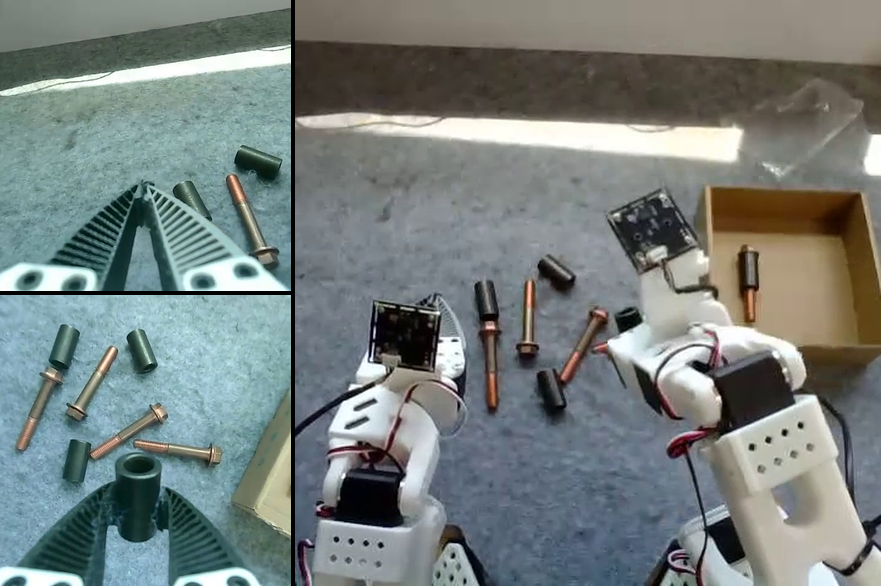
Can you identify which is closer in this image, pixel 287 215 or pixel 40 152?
pixel 287 215

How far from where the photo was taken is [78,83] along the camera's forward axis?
1.159 ft

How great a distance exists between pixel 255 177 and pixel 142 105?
0.15m

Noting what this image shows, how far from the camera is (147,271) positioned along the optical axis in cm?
18.7

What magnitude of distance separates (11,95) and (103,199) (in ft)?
0.69

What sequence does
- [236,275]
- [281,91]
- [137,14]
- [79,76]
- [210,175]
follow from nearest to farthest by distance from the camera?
1. [236,275]
2. [210,175]
3. [281,91]
4. [79,76]
5. [137,14]

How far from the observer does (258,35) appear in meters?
0.37

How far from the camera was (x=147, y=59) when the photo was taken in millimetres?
370

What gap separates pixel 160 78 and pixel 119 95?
55 millimetres

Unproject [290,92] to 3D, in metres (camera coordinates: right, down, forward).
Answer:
(0.155, -0.057, 0.287)

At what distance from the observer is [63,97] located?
0.34m

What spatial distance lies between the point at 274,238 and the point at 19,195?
21.1 cm

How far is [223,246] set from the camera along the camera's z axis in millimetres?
83

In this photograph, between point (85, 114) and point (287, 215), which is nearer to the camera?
point (287, 215)

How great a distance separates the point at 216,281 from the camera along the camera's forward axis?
0.07 metres

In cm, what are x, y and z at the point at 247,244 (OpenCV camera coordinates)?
(7.2, 7.0, 19.0)

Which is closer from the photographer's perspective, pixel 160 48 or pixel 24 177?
pixel 24 177

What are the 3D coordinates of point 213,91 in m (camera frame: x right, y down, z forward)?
(0.077, -0.061, 0.306)

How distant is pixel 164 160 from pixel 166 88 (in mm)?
108

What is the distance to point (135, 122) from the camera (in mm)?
289

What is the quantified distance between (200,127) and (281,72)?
0.422ft

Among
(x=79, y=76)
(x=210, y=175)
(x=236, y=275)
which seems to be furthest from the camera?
(x=79, y=76)
